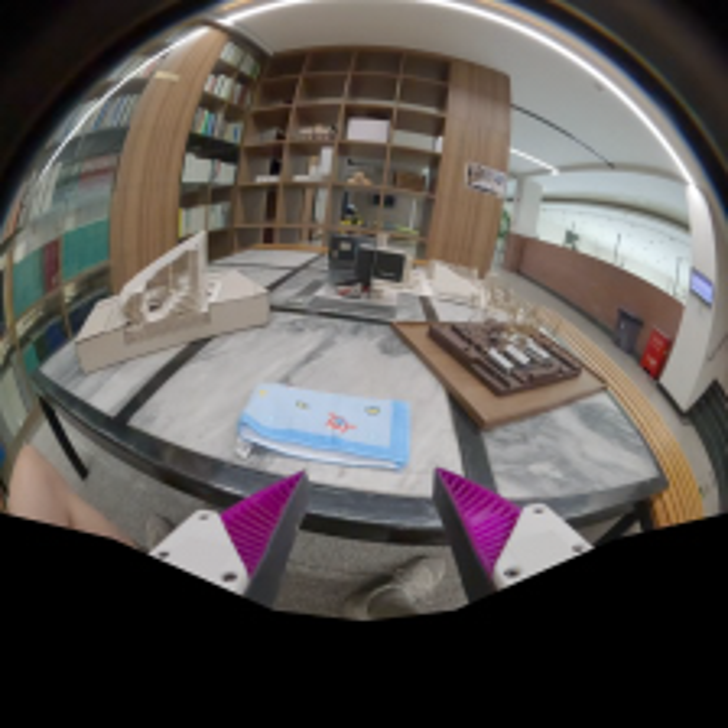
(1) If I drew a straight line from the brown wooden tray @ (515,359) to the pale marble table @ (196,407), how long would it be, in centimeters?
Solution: About 67.5 centimeters
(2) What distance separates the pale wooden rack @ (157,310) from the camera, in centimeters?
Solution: About 55.5 centimeters
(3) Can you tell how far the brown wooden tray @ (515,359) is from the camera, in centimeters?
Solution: About 61.2 centimeters
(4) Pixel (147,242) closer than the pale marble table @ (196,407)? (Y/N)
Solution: N
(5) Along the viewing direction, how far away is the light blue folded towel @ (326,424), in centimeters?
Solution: About 40.6 centimeters
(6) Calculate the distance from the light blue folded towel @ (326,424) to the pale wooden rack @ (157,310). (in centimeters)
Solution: About 52.7 centimeters
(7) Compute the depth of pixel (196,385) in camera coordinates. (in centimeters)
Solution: About 46.6 centimeters
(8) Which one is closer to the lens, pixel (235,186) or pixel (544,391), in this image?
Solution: Pixel (544,391)
